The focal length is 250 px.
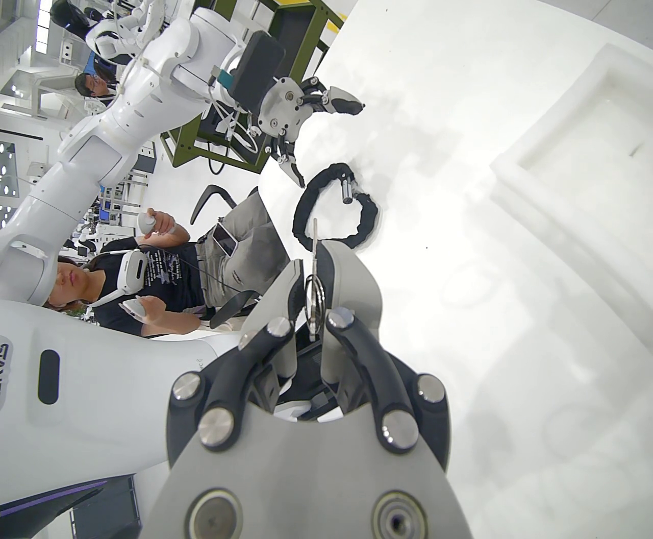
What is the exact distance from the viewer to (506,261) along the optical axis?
29.3 centimetres

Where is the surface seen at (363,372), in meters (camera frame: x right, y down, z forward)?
(0.014, 0.033, 0.072)

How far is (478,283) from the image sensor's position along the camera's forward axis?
1.030ft

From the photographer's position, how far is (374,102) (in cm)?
45.0

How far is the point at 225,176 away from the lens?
2493 millimetres

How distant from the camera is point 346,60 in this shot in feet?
1.657

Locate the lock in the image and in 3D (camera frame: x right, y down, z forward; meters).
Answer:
(306,203), at (-0.027, -0.130, 0.556)

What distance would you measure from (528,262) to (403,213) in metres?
0.184

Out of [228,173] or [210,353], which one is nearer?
[210,353]

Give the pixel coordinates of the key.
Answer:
(314, 254)

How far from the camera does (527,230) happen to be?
278 millimetres

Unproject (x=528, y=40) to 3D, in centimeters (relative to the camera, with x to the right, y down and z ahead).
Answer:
(27.3, -28.5, 27.4)

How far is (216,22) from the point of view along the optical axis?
30.3 centimetres

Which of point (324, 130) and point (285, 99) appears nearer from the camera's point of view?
point (285, 99)

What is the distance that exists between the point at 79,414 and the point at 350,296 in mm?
391

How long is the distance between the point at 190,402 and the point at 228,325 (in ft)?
3.327

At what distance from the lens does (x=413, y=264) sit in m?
0.382

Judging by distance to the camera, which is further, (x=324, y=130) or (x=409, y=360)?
(x=324, y=130)

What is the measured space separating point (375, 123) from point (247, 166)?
2.322 ft
